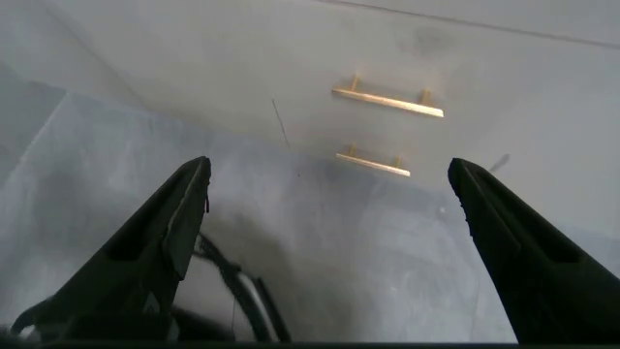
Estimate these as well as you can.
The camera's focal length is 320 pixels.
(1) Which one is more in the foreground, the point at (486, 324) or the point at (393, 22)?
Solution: The point at (393, 22)
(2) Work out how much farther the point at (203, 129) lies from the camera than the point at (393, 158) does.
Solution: Around 259 mm
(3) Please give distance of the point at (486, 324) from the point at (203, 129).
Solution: Around 843 mm
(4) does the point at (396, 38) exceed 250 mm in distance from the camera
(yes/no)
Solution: Yes
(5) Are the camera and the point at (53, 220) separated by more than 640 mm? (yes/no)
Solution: Yes
